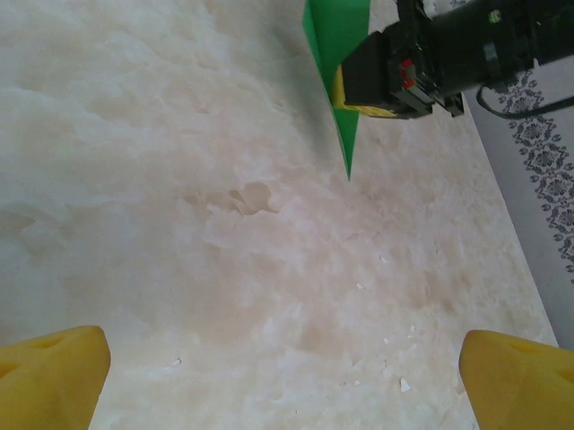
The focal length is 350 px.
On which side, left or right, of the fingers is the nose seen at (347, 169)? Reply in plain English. Right, no doubt.
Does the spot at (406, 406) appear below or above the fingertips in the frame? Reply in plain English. In the frame, the spot at (406, 406) is below the fingertips.
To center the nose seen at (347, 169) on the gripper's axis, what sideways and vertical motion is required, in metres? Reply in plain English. Move the gripper 0.060 m right and 0.034 m down.
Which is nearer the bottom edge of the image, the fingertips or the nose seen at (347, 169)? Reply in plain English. The fingertips are closer to the bottom edge than the nose seen at (347, 169).
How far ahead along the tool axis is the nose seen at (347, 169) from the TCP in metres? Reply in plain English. 0.252 m along the approach axis.
